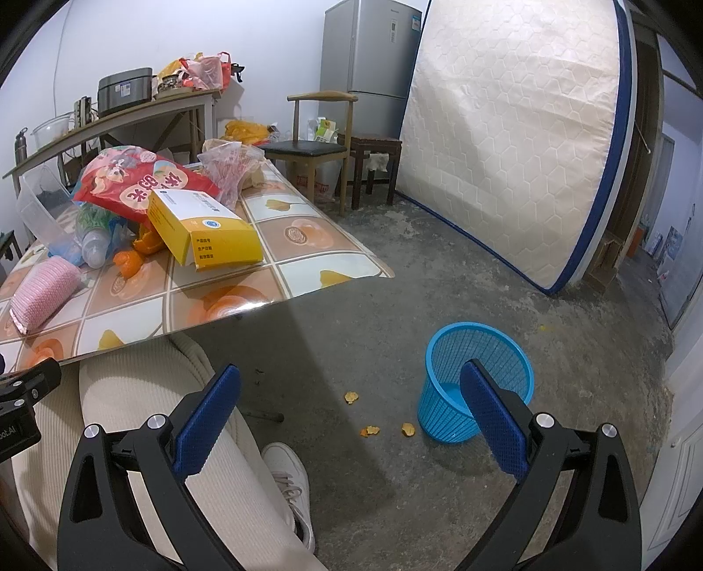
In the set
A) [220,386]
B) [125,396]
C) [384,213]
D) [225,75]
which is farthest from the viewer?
[384,213]

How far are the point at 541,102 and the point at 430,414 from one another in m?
1.448

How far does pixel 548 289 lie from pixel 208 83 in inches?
72.01

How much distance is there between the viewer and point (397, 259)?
47.10 inches

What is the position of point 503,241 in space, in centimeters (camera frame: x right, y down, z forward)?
(81.4, -26.1, 124.3)

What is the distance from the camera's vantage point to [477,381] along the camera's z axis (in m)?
0.095

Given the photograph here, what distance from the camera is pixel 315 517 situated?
0.411 metres

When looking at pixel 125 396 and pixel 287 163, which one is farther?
pixel 287 163

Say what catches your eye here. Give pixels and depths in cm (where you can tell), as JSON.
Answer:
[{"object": "blue mesh bin", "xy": [447, 414]}, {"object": "chair", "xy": [316, 149], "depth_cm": 116.7}, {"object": "mattress", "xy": [514, 140], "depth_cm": 103.3}]

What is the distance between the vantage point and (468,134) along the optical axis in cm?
126.6

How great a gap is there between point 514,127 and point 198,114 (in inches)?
76.59

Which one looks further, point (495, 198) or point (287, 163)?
point (287, 163)

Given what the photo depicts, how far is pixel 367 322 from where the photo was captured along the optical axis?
2.874 feet

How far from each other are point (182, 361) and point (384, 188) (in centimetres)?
205.4

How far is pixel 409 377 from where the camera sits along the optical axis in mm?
718

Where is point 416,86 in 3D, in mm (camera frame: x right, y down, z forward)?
(488, -1469, 1503)

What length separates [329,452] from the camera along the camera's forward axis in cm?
53.7

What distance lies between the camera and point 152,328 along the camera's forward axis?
0.171 meters
